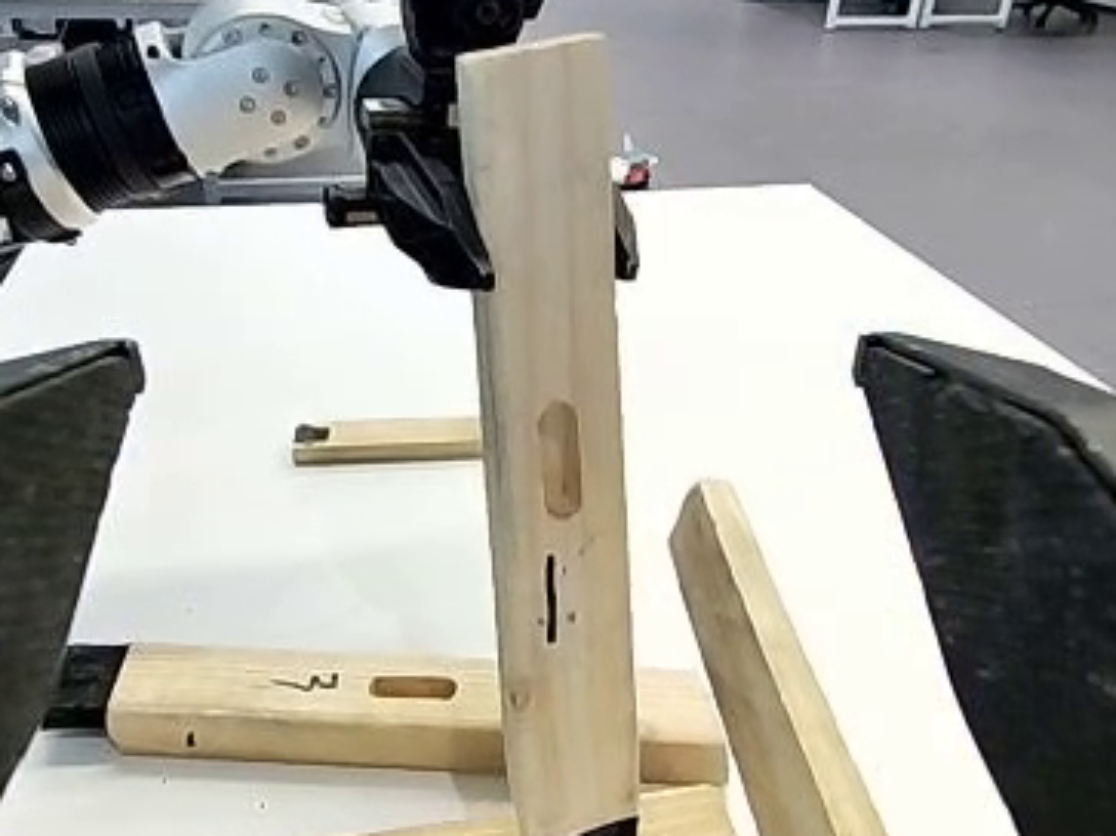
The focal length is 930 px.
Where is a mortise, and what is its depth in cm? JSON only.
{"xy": [554, 422], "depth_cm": 24.1}
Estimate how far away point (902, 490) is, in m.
0.091
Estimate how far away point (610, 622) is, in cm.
25.4
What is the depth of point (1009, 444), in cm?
7.3
